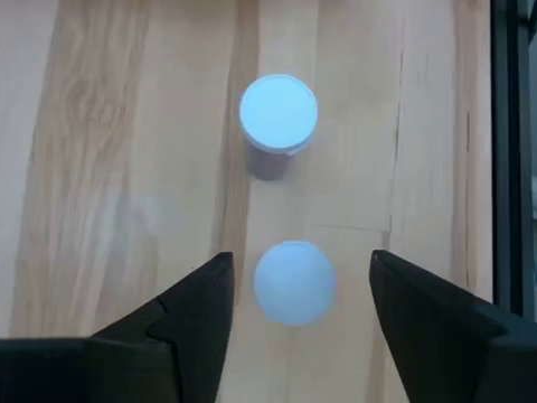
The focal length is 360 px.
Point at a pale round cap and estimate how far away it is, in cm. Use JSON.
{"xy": [295, 279], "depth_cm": 11.1}
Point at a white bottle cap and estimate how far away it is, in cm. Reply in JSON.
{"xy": [279, 102], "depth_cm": 12.0}
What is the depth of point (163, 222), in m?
0.170
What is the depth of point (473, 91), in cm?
19.5
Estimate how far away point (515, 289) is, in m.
0.180
